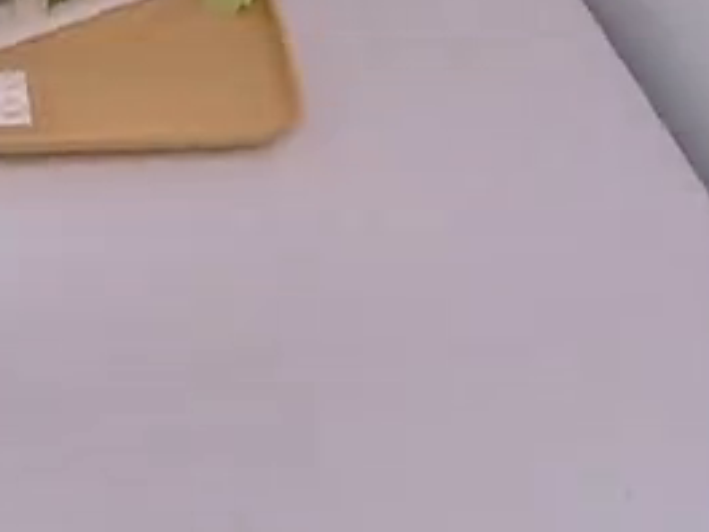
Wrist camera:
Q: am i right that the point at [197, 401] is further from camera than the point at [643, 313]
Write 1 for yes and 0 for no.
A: 0
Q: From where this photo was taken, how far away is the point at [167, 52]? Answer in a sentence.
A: The point at [167, 52] has a depth from the camera of 48.3 cm.
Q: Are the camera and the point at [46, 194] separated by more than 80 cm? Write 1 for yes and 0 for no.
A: 0
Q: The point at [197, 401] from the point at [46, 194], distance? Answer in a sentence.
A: The actual distance between the point at [197, 401] and the point at [46, 194] is close to 11.1 cm.
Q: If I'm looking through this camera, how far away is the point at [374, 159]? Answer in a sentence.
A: The point at [374, 159] has a depth from the camera of 47.7 cm.
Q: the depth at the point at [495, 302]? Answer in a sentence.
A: The distance between the lens and the point at [495, 302] is 44.4 cm.
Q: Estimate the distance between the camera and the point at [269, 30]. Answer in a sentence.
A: The camera is separated from the point at [269, 30] by 50.8 cm.
